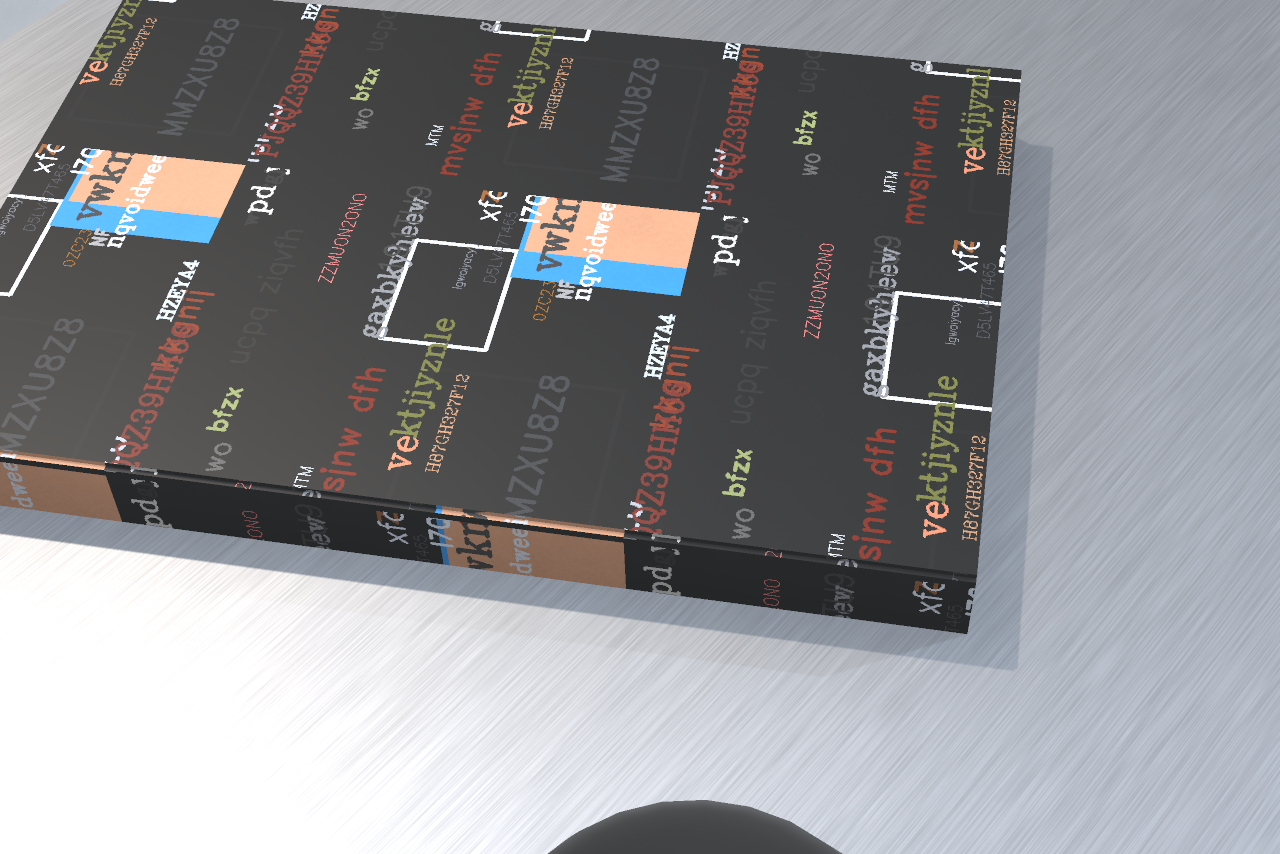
[request] What's the range from the camera to the spot at [357, 205], in cm? Format: JSON
[reply] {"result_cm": 41.6}
[request] So how far is the spot at [335, 62] from the spot at [357, 205], in cm? Format: JSON
[reply] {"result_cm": 4.9}
[request] The spot at [863, 531] — depth, in cm? Format: JSON
[reply] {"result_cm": 35.4}
